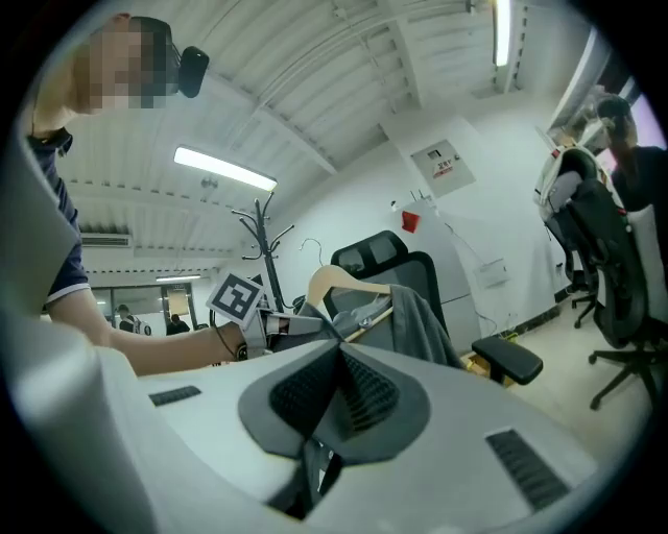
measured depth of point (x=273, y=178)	1.7 m
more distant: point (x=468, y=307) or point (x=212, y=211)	point (x=212, y=211)
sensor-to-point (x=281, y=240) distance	2.7 m
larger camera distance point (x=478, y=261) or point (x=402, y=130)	point (x=402, y=130)
